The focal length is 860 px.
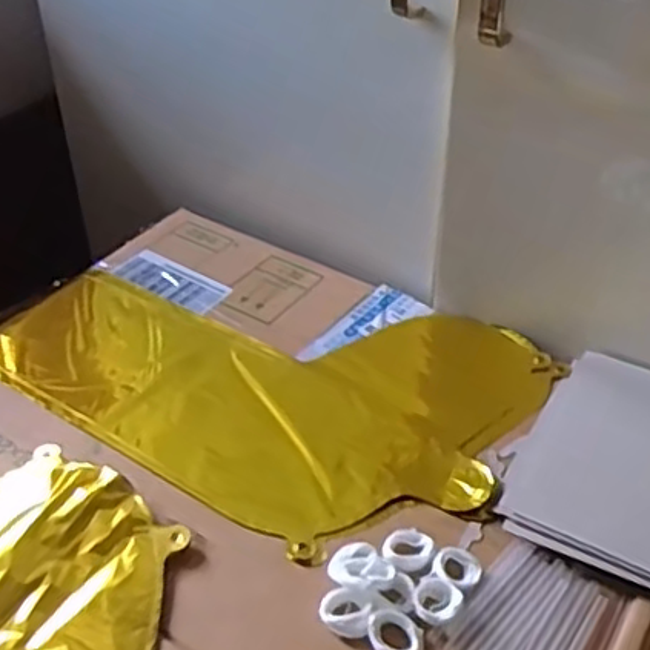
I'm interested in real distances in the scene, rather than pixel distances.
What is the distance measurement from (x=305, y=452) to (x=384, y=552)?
8.7cm

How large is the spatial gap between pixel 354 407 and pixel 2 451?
23.0cm

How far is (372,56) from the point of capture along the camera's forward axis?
1483 millimetres

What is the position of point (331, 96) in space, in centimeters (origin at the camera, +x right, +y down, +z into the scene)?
(1.0, -40.4, 148.2)

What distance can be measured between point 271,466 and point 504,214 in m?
0.259

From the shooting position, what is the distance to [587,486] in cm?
53.2

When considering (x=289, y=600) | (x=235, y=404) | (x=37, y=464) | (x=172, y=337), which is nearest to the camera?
(x=289, y=600)

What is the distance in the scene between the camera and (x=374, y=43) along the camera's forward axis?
1481 mm

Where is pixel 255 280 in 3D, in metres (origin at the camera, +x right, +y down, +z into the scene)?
(-0.057, -0.038, 0.706)

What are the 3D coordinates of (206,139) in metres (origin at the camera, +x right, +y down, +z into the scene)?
(-0.190, -0.299, 1.354)

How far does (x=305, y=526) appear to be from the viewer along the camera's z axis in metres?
0.511

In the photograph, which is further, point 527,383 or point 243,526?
point 527,383

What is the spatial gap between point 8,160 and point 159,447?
609 mm

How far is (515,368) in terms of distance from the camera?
24.59 inches

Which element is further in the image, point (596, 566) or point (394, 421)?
point (394, 421)

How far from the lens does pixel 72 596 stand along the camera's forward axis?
0.468m

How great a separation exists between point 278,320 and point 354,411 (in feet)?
0.378

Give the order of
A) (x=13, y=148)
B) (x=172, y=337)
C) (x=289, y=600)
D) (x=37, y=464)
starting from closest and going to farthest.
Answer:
1. (x=289, y=600)
2. (x=37, y=464)
3. (x=172, y=337)
4. (x=13, y=148)

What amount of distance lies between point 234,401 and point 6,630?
0.198m

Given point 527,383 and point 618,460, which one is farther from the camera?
point 527,383

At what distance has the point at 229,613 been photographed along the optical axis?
47.1cm

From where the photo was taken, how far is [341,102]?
4.905 feet

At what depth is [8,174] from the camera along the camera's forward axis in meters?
1.028
